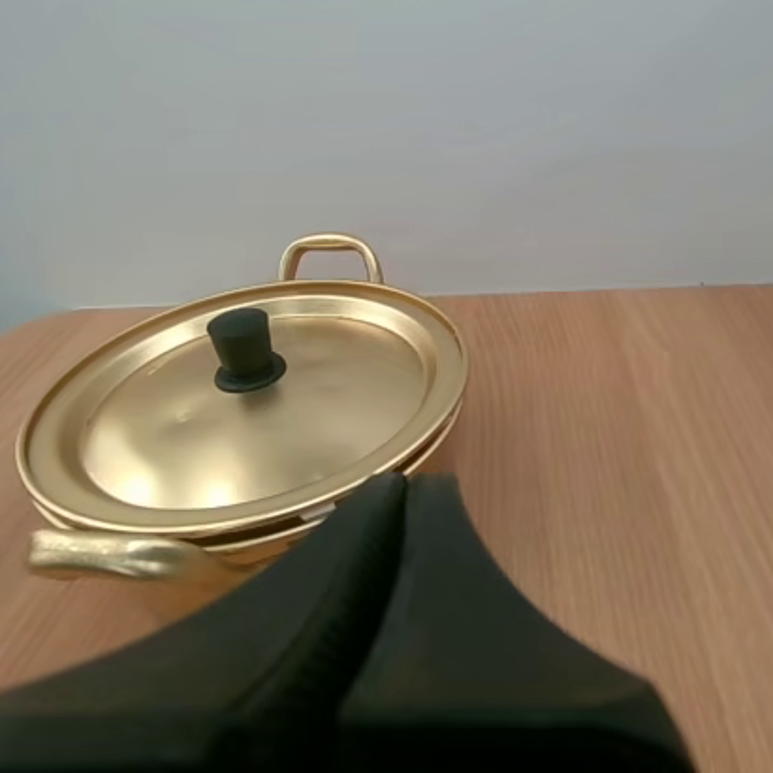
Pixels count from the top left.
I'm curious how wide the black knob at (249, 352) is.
Approximately 2.0 centimeters
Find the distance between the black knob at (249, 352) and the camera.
Approximately 27.2 centimeters
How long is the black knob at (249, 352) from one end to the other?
Approximately 3.0 centimeters
